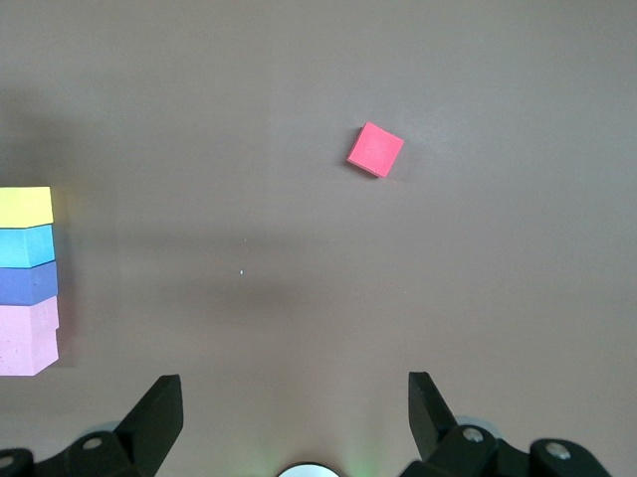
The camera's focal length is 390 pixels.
The range from the camera to the yellow block at <25, 206> is 58 centimeters.
The range from the camera to the light blue block at <25, 247> is 58 centimeters.
The range from the camera to the pink block at <376, 148> is 56 centimeters.
The range from the camera to the purple block at <25, 287> is 59 centimeters.
Width-wise, the pink block at <376, 148> comes in at 6 centimeters.
